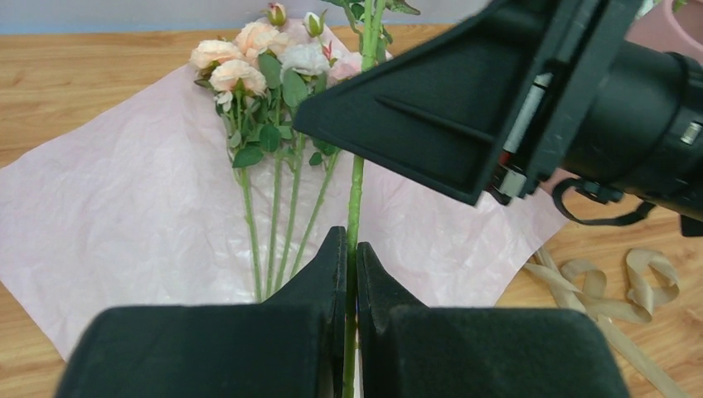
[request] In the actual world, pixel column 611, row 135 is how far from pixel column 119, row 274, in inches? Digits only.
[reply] 18.0
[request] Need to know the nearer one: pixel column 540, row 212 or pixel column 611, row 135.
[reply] pixel column 611, row 135
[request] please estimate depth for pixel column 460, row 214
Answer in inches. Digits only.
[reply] 19.2
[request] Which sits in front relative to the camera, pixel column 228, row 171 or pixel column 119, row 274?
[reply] pixel column 119, row 274
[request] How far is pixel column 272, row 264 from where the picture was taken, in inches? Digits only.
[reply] 16.8
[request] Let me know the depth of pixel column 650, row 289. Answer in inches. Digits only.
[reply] 19.0
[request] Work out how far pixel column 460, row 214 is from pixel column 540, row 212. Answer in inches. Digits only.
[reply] 4.0
